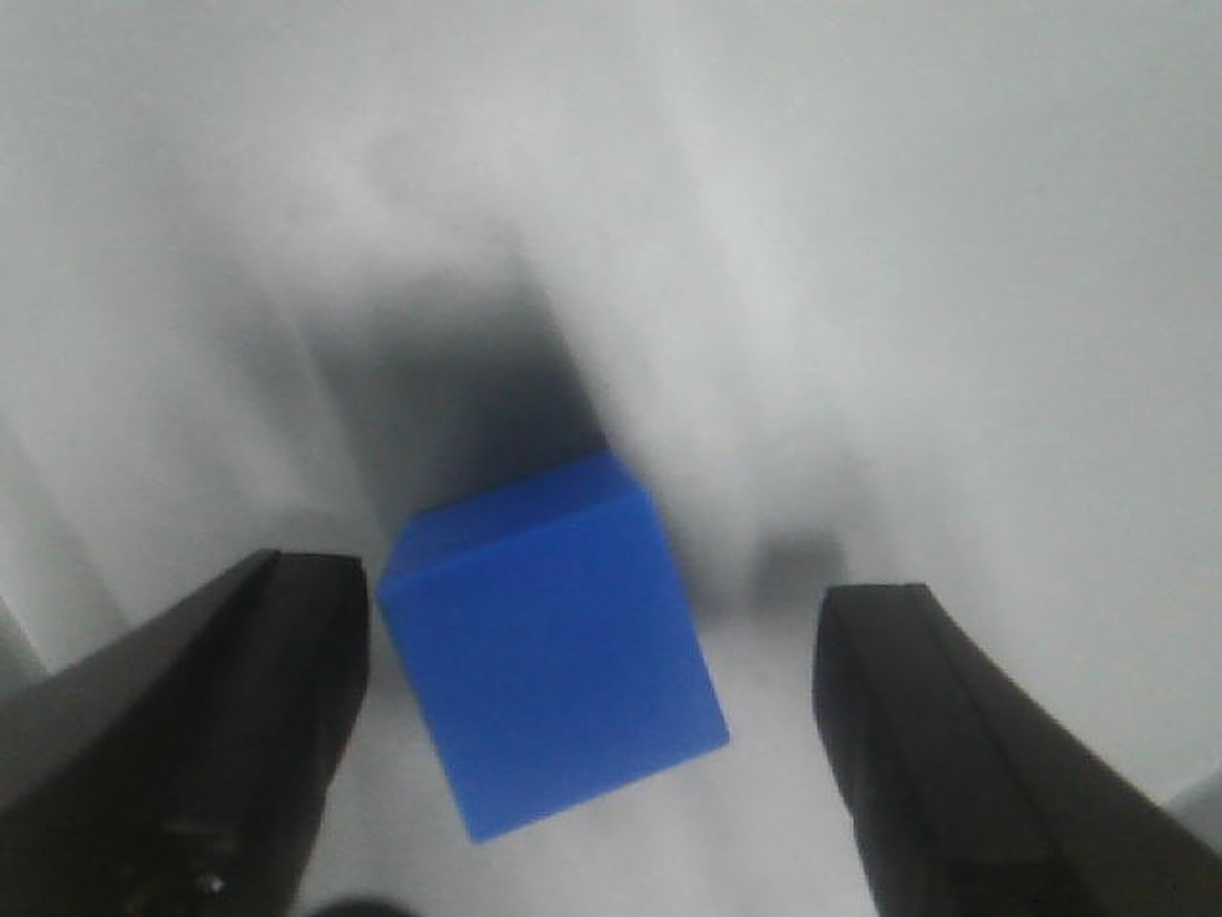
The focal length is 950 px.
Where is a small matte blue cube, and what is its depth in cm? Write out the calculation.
Position in the image: (531, 600)
Edge pixels: (417, 691), (681, 588)
Span in the image = √((681 − 417)² + (691 − 588)²) = 283 px
Actual span ≈ 3.5 cm
Distance from the camera = focal length × actual span / span in the image = 950 × 3.5 / 283 = 11.7 cm
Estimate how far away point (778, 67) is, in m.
0.149
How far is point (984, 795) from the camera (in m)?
0.081
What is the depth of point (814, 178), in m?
0.152
